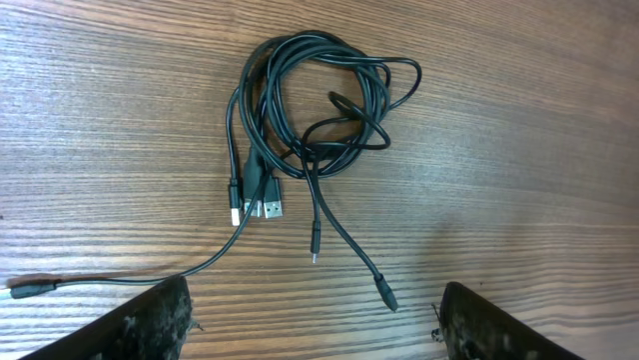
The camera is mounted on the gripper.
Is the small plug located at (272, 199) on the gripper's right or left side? I'm going with left.
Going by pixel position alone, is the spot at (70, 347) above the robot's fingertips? No.
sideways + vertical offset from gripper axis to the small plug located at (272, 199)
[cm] Go 3.4 cm left and 4.3 cm down.
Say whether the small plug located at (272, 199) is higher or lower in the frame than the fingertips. The small plug located at (272, 199) is higher in the frame.
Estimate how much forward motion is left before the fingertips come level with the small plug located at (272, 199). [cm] 13.4 cm or so.
